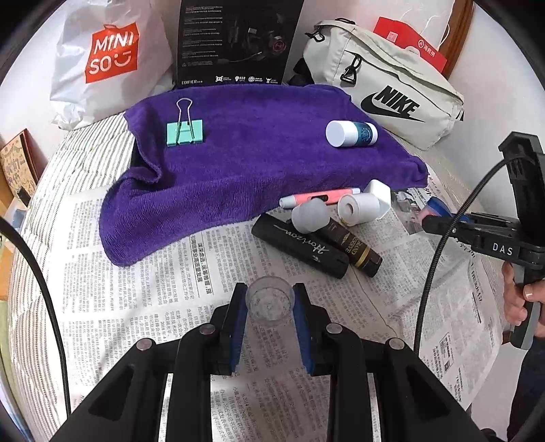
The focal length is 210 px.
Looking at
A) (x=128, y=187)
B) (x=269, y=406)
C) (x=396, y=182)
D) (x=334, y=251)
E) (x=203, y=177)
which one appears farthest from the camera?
(x=396, y=182)

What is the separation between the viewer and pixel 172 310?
12.4 centimetres

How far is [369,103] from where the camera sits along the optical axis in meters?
0.307

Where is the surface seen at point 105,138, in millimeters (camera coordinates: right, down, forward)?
(-236, -142, 207)

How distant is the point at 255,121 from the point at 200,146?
0.092 metres

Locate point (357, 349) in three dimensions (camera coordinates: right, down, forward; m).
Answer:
(0.032, 0.042, 0.064)

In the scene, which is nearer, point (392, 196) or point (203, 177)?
point (203, 177)

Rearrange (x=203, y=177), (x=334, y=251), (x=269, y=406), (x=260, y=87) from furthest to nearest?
(x=260, y=87) > (x=203, y=177) > (x=334, y=251) > (x=269, y=406)

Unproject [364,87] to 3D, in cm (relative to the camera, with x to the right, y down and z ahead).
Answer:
(17.8, -27.8, 28.6)

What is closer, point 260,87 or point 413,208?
point 413,208

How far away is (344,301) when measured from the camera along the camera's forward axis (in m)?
0.147

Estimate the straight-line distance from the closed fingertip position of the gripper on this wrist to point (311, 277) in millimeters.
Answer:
41

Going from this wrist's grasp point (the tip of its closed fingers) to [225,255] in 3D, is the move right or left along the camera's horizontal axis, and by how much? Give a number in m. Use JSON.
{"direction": "left", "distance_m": 0.033}

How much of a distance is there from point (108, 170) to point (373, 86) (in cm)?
44.1

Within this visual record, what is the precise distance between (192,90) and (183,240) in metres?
0.225

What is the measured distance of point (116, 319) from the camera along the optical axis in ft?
0.361

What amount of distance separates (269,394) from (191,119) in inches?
11.99

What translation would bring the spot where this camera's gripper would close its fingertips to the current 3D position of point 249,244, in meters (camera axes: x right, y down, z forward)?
(-0.015, -0.028, 0.032)

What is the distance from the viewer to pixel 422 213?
18.3 centimetres

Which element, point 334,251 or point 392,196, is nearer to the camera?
point 334,251

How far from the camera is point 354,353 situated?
6.2 cm

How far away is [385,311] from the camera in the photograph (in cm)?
14.5

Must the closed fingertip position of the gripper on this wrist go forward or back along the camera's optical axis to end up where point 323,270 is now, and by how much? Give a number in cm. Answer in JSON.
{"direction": "forward", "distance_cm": 2.3}

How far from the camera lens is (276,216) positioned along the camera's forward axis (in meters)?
0.179

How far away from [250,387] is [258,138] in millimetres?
245

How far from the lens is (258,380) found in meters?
0.107

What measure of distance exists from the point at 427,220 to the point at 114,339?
292 mm
